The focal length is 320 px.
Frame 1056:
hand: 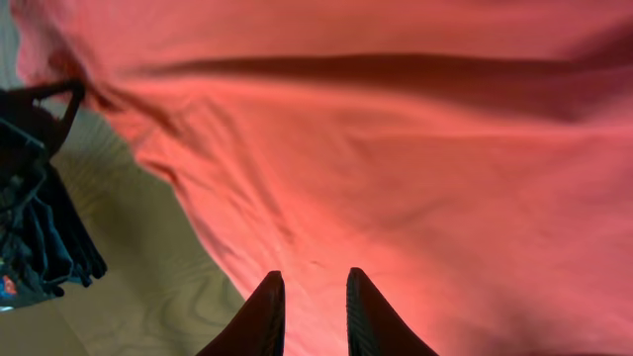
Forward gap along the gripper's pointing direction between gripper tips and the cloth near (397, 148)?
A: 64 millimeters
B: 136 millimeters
B
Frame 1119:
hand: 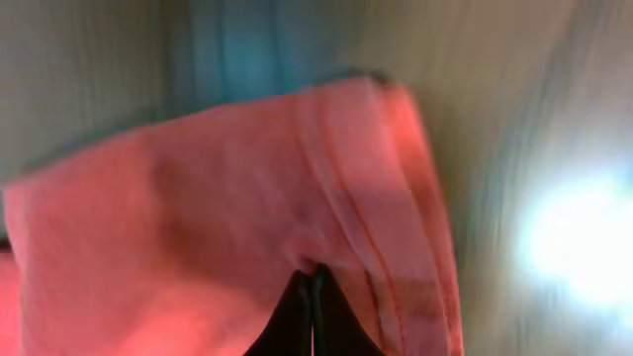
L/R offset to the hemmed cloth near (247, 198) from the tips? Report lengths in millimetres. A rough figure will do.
19 millimeters to the left
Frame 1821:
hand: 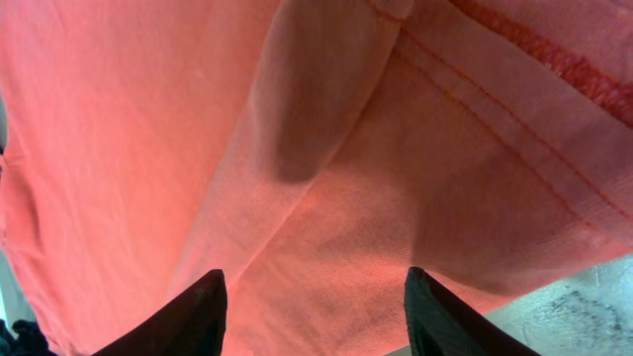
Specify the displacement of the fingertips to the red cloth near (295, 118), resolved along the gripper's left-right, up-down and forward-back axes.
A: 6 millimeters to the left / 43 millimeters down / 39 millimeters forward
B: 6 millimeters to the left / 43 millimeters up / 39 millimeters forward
B
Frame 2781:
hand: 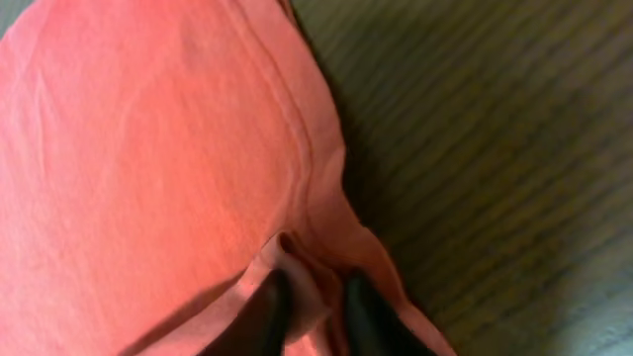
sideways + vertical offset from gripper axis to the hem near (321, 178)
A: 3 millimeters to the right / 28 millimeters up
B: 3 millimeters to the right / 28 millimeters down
A
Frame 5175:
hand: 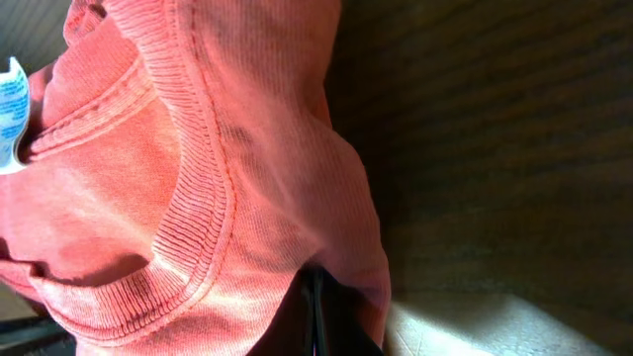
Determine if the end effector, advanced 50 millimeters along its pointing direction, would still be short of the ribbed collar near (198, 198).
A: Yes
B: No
B
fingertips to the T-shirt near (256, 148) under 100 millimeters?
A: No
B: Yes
B
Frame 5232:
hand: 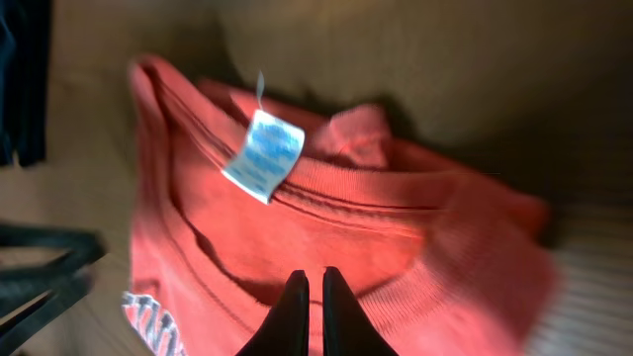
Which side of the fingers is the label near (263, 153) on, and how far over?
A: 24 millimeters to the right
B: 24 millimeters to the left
B
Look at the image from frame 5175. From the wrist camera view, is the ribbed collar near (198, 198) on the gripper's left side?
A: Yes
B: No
A
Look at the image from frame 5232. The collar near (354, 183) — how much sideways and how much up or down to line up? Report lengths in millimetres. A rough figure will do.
16 millimeters to the right / 15 millimeters up
